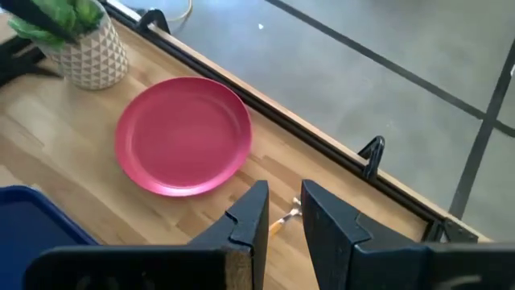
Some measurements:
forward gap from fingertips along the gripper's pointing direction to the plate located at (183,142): 0.390 m
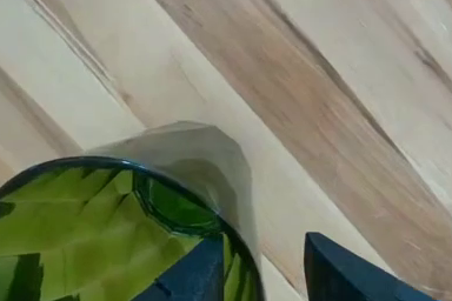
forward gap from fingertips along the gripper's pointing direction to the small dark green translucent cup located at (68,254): 0.036 m
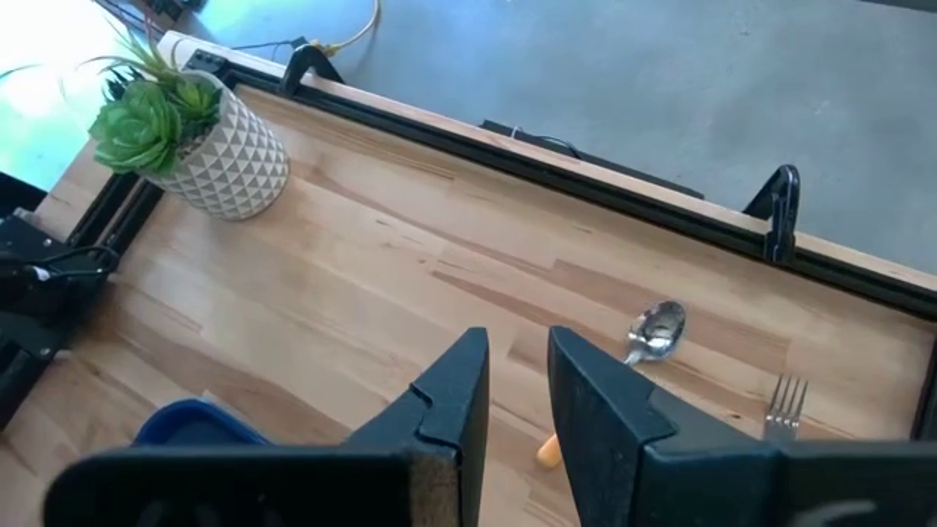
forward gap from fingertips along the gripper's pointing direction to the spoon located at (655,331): 0.297 m
